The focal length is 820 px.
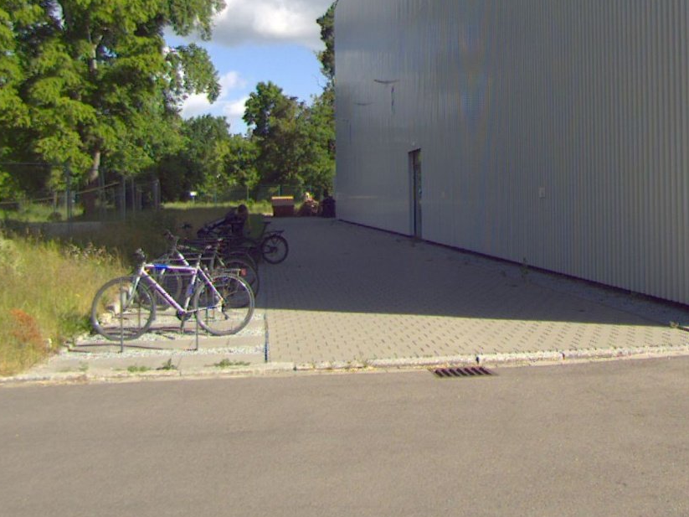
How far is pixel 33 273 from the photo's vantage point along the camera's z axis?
385 inches

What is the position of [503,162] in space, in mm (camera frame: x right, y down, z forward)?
(3339, -1926, 16908)

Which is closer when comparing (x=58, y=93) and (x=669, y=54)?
(x=669, y=54)

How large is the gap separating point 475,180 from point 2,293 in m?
12.4

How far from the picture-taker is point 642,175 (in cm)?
1072

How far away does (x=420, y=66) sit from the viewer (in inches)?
996

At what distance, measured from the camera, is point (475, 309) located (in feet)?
34.8

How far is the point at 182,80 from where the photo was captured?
62325 mm

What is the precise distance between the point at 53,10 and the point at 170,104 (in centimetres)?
1763

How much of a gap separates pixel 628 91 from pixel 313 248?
13.4 metres

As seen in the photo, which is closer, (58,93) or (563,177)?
(563,177)

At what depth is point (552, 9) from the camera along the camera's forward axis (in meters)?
13.7

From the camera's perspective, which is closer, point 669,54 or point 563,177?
point 669,54

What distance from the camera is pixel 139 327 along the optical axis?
31.6 ft

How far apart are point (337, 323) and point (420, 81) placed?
16997 mm

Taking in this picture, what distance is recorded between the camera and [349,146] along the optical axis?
4639 cm

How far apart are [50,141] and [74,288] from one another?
110 feet

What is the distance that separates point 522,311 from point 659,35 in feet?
12.5

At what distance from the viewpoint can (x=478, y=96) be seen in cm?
1865

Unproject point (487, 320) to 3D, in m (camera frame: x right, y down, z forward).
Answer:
(1.66, 0.68, 9.50)

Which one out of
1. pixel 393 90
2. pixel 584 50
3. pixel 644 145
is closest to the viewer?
pixel 644 145

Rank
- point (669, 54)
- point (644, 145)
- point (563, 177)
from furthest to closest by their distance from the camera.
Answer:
1. point (563, 177)
2. point (644, 145)
3. point (669, 54)

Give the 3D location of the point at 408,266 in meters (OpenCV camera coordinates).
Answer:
(1.33, 0.14, 16.63)
